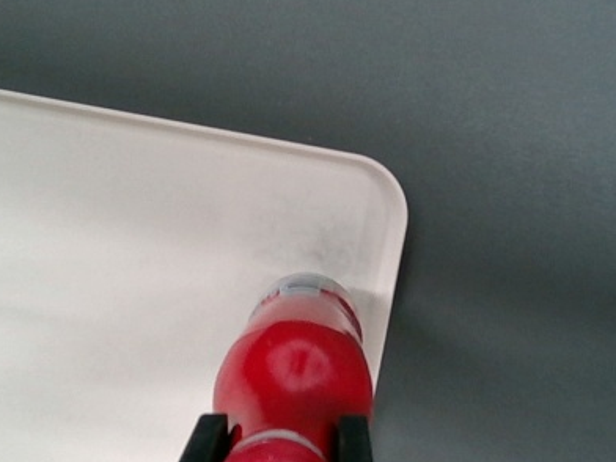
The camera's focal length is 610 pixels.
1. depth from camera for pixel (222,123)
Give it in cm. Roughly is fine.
Its depth is about 35 centimeters.
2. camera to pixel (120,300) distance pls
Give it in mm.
The camera is 352 millimeters from pixel (120,300).
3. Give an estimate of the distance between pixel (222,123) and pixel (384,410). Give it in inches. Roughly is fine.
Estimated: 8 inches.
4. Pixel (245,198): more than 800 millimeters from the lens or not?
No.
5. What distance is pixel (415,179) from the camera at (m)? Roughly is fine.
The depth is 0.35 meters.
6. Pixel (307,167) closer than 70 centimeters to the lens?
Yes.
